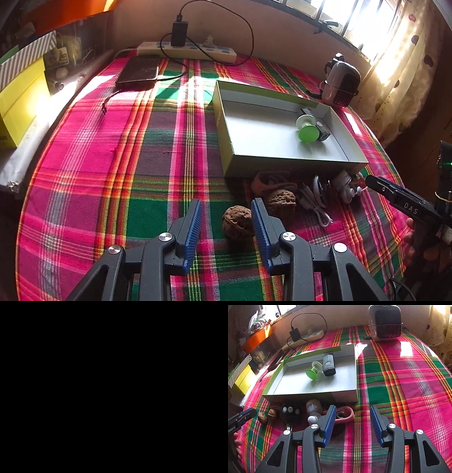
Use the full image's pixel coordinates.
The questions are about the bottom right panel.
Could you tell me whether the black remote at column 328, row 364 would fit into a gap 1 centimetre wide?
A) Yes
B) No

B

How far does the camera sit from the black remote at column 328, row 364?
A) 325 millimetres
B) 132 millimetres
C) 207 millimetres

C

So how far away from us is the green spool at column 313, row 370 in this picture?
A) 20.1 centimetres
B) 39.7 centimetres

A

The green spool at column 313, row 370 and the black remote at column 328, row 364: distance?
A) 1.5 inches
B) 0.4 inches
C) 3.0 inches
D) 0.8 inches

A

